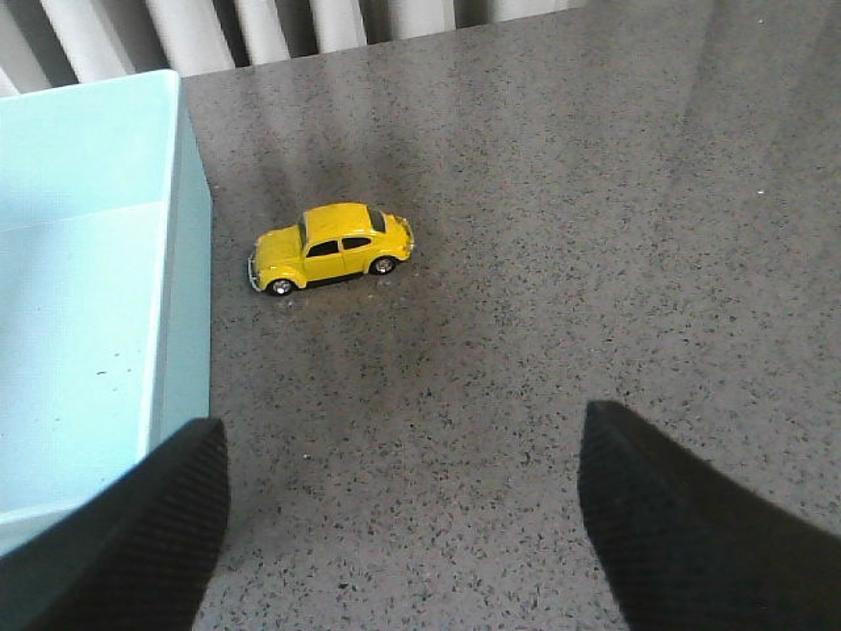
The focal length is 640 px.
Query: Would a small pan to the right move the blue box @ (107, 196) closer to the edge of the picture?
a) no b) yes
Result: b) yes
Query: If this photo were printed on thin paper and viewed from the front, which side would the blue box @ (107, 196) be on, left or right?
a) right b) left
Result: b) left
